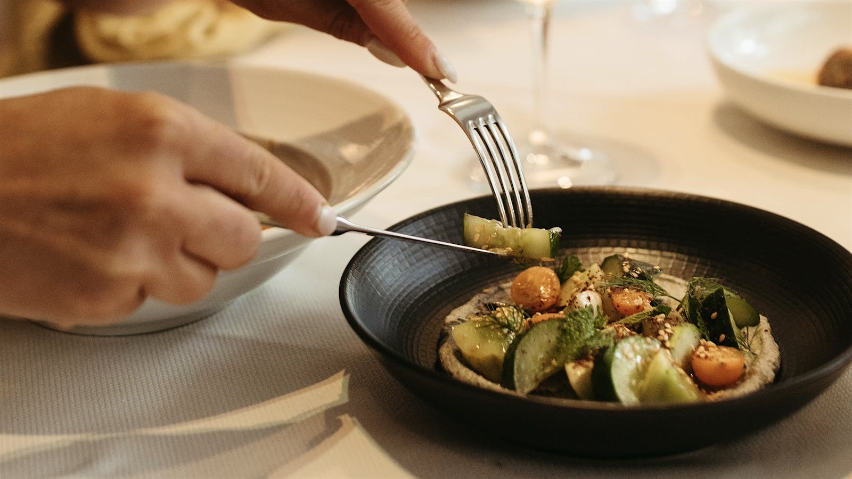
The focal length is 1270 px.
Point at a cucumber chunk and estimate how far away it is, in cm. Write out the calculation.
Location: (547, 348)
Edges: (502, 382), (594, 313)
Size in pixels = sqrt((594 - 502)^2 + (382 - 313)^2) = 115 px
Physical size ≈ 4.1 cm
Distance = focal length * physical size / size in pixels = 1270 * 4.1 / 115 = 45.3 cm
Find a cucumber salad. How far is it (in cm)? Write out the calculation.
Location: (610, 335)
Edges: (444, 330), (776, 345)
Size in pixels = sqrt((776 - 444)^2 + (345 - 330)^2) = 332 px
Physical size ≈ 12.3 cm
Distance = focal length * physical size / size in pixels = 1270 * 12.3 / 332 = 47.1 cm
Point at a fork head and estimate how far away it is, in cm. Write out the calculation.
Location: (491, 151)
Edges: (440, 80), (532, 225)
Size in pixels = sqrt((532 - 440)^2 + (225 - 80)^2) = 172 px
Physical size ≈ 7.5 cm
Distance = focal length * physical size / size in pixels = 1270 * 7.5 / 172 = 55.4 cm
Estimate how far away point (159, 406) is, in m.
0.494
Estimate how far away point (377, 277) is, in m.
0.515
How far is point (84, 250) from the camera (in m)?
0.413
